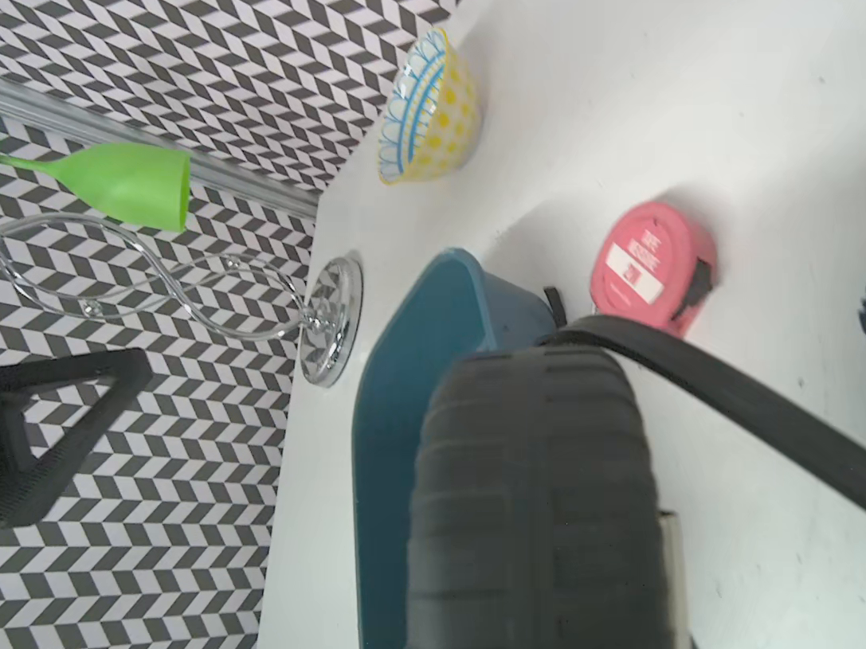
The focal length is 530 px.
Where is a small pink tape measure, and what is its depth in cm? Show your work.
Pixel: (654, 270)
Edge pixels: (605, 242), (704, 298)
Size in pixels = √((704 − 605)² + (298 − 242)²) = 114 px
Actual size ≈ 5.1 cm
Distance = focal length × actual size ÷ size in pixels = 530 × 5.1 ÷ 114 = 23.7 cm
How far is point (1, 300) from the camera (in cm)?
58.8
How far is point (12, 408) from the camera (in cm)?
22.3
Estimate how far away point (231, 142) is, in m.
0.711
